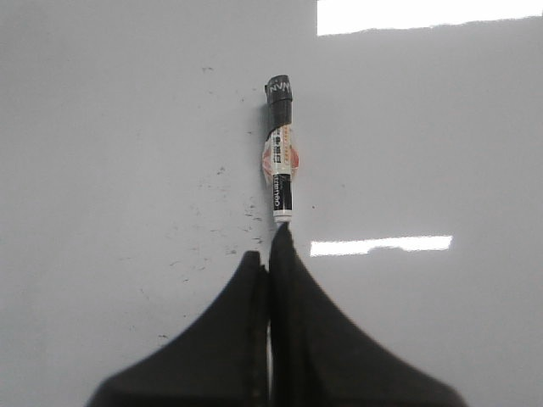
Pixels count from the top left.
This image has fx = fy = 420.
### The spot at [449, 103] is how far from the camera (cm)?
35.0cm

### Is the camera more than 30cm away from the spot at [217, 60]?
Yes

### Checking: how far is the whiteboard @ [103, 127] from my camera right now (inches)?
14.0in

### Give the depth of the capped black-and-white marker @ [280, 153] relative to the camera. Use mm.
322mm

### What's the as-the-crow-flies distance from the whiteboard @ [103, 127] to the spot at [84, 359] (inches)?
7.2in

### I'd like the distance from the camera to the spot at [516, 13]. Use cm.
36.1cm

